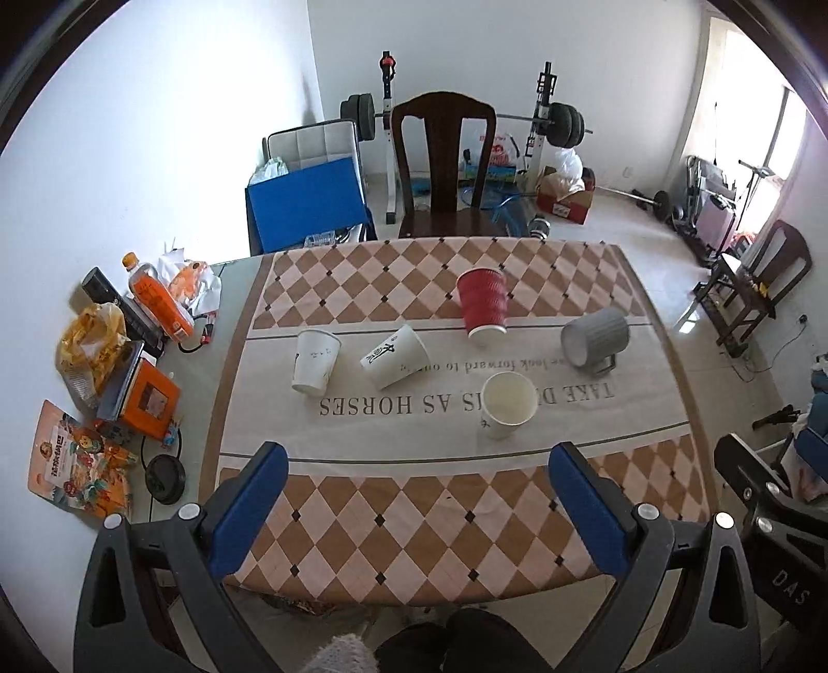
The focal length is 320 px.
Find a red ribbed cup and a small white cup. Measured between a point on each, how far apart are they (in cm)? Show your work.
Red ribbed cup: pixel (483, 306), depth ~ 49.9 cm
Small white cup: pixel (314, 361), depth ~ 46.3 cm
Difference across the image ~ 27.4 cm
Depth difference = 49.9 - 46.3 = 3.6 cm
Distance = sqrt(difference across the image**2 + depth difference**2) = sqrt(27.4**2 + 3.6**2) = 27.6 cm
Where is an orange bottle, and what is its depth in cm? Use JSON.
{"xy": [156, 295], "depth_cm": 45.4}
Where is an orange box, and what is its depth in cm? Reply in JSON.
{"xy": [148, 401], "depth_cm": 41.0}
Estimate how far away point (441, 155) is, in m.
1.127
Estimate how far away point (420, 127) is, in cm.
187.3
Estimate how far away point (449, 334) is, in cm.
55.2
